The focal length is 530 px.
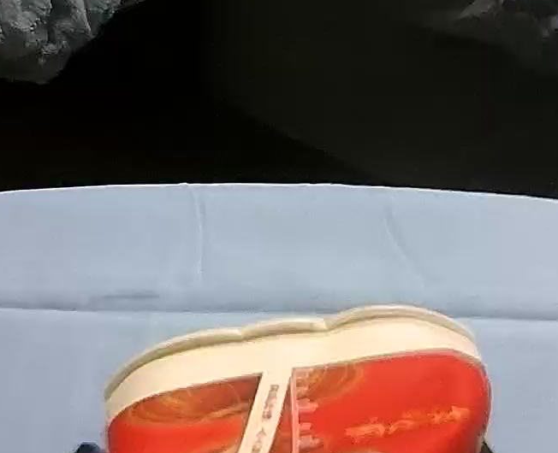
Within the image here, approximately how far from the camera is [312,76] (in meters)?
0.557

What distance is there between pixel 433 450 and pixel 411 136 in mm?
427

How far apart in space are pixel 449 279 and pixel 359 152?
0.410 metres

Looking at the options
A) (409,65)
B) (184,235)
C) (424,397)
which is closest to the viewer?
(424,397)

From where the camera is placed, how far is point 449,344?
0.115 meters

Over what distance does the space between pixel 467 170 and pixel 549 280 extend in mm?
307

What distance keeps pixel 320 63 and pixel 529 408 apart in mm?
466

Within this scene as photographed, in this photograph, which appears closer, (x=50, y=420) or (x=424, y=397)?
(x=424, y=397)

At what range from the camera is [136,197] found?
20.6 centimetres

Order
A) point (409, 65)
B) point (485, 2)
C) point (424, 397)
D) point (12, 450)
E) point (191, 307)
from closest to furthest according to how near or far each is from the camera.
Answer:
point (424, 397) < point (12, 450) < point (191, 307) < point (485, 2) < point (409, 65)

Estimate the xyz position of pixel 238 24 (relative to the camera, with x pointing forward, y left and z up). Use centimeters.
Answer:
(60.8, 4.9, 24.8)

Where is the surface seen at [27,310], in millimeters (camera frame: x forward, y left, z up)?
(170, 89, -27)

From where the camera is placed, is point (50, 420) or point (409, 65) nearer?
point (50, 420)

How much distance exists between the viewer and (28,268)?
0.185 metres

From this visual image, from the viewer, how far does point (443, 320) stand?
123mm

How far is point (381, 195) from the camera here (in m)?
0.194

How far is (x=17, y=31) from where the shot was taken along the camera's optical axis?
46.2 centimetres

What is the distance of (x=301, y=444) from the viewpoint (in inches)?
3.74

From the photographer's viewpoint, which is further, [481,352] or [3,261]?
[3,261]

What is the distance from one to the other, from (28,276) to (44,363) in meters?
0.043

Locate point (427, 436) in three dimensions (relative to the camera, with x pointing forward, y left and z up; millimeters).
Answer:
(92, -28, -39)

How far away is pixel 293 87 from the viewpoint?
59.3 centimetres

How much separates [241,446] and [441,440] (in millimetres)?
39
